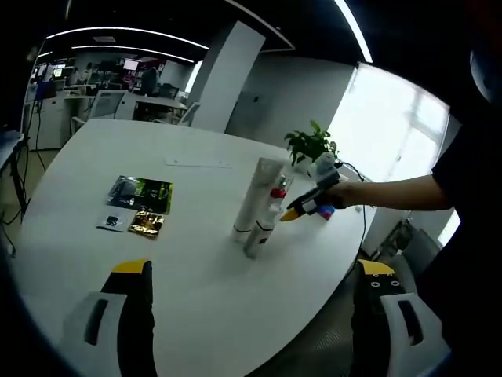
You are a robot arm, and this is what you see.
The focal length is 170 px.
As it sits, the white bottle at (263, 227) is 0.12 meters tall.
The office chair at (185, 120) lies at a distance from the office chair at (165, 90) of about 1.94 meters.
